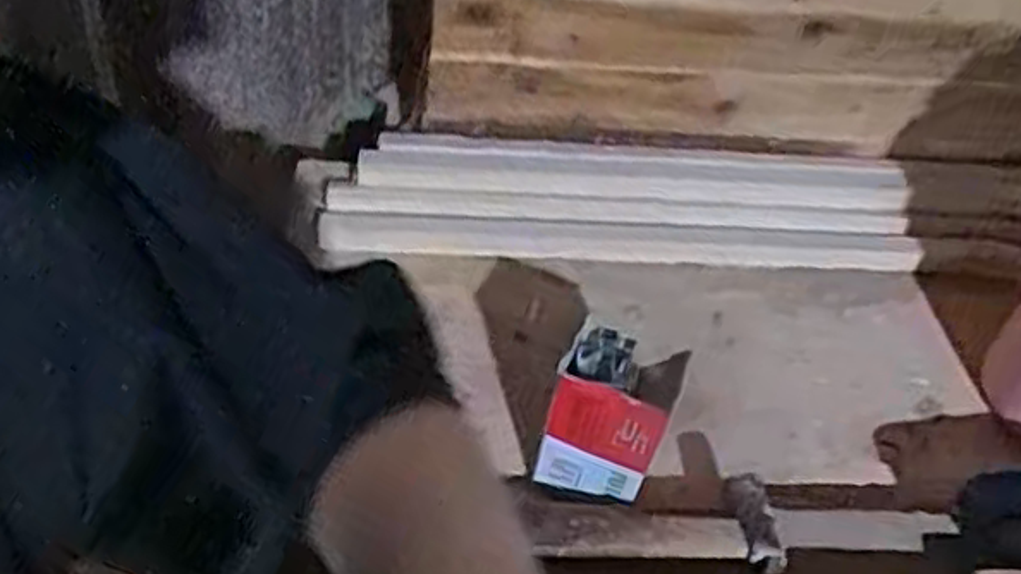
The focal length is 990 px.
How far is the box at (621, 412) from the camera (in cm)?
57.8
